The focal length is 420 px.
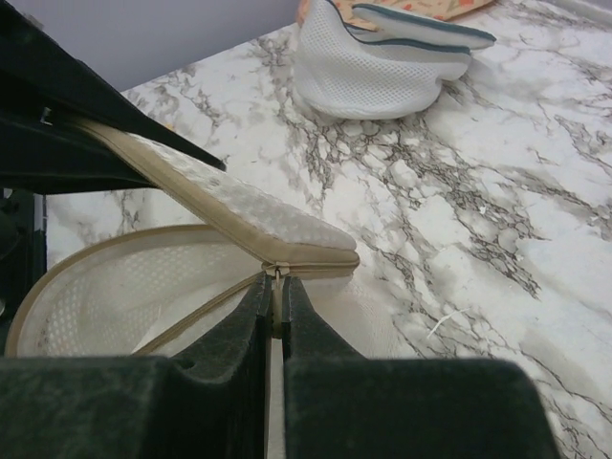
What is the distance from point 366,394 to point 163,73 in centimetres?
72.1

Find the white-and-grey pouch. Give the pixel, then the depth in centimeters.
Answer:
(377, 67), 42.6 centimeters

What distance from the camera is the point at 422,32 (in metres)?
0.42

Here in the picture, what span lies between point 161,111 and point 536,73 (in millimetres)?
472

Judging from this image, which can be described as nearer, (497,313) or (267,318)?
(267,318)

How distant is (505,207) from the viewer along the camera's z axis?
1.207 feet

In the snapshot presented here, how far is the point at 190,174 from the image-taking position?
138 mm

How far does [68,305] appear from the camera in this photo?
0.19 metres

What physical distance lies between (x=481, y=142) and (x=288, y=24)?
0.41 meters

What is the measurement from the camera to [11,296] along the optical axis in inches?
15.44

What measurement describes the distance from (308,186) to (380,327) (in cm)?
16.9

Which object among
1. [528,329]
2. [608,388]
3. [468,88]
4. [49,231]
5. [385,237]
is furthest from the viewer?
[468,88]

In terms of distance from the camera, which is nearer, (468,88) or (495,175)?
(495,175)

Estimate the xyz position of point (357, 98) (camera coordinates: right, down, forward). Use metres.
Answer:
(0.054, -0.139, 0.441)

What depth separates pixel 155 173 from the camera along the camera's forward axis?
0.13 metres

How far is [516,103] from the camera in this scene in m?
0.45

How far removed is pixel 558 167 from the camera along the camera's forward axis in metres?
0.39

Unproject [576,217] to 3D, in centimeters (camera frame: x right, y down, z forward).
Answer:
(22.6, -1.0, 34.9)
